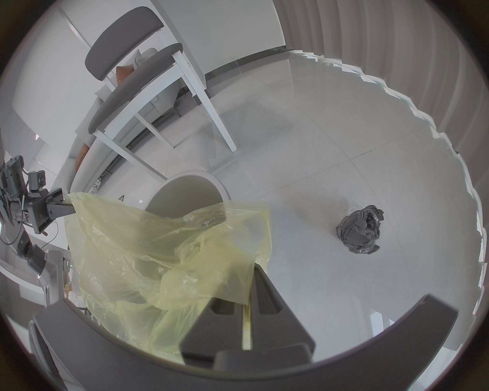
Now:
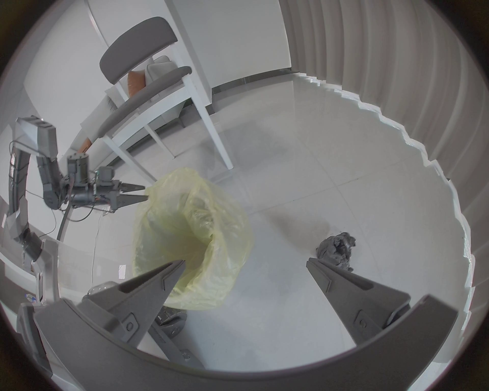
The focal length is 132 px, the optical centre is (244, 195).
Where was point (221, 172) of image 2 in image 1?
[225, 158]
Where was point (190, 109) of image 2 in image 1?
[185, 98]
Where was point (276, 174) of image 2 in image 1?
[285, 151]
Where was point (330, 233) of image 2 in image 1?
[351, 209]
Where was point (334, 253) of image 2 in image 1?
[365, 228]
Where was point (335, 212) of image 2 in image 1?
[352, 187]
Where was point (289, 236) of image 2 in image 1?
[306, 216]
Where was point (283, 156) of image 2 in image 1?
[289, 132]
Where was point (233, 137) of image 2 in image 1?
[233, 119]
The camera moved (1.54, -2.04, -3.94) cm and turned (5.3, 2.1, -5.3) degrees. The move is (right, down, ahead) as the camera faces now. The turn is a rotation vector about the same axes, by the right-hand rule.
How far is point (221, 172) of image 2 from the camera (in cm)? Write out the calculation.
Match in image 1: (225, 158)
Lens distortion: small
With the camera's turn undone = (225, 158) rotated by (-5.3, -2.1, 5.3) degrees = (223, 169)
Parallax in y = 169 - 172 = -3 px, too small to triangulate
Depth by eye ≈ 62.3 cm
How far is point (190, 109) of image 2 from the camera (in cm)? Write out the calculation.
Match in image 1: (185, 98)
Lens distortion: too large to triangulate
Depth by eye ≈ 138.2 cm
